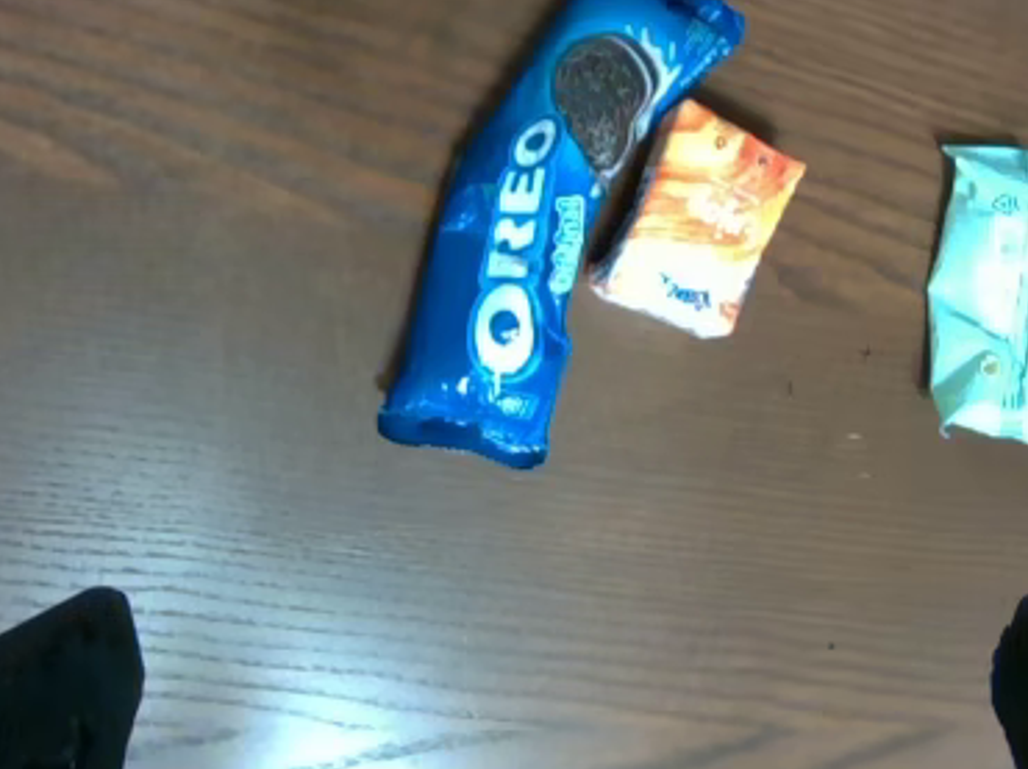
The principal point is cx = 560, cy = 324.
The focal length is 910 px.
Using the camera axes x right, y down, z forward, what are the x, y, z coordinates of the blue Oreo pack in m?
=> (0.026, -0.095, 0.302)
